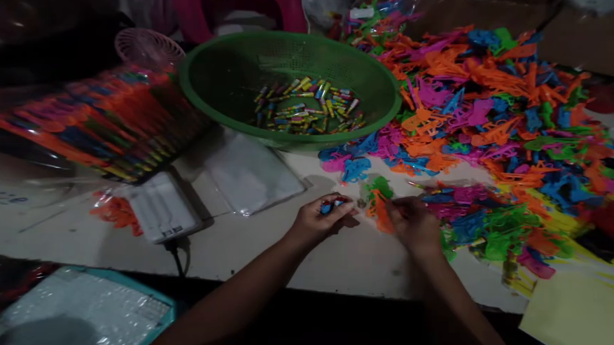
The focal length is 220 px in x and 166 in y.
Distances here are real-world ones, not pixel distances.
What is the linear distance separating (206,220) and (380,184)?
1.030 feet

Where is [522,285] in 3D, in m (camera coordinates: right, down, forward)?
(0.350, 0.243, 0.302)

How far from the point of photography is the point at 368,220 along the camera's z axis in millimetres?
375

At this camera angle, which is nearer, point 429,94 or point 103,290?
point 429,94

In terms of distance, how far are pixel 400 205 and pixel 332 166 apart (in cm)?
16.7

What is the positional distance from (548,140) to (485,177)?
13.5 cm

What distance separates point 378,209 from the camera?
0.349 m

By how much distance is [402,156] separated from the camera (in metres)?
0.455

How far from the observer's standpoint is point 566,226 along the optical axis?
0.354 m

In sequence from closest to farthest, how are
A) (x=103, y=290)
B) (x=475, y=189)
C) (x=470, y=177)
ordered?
(x=475, y=189)
(x=470, y=177)
(x=103, y=290)

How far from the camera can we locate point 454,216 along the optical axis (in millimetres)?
345

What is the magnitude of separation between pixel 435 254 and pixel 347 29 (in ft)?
2.282

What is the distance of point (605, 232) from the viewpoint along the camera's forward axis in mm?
332

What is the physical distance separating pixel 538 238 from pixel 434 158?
10.22 inches

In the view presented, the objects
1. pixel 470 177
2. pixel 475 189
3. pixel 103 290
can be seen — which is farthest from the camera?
pixel 103 290

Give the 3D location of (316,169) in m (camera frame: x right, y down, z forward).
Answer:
(0.021, -0.009, 0.445)

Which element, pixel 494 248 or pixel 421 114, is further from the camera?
pixel 421 114

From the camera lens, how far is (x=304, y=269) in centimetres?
33.1

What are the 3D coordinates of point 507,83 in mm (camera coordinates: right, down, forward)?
(350, -206, 352)

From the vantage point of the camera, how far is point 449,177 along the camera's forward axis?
43.0cm

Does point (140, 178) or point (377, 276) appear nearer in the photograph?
point (377, 276)

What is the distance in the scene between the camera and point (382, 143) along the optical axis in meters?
0.446

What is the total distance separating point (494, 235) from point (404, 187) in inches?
7.18
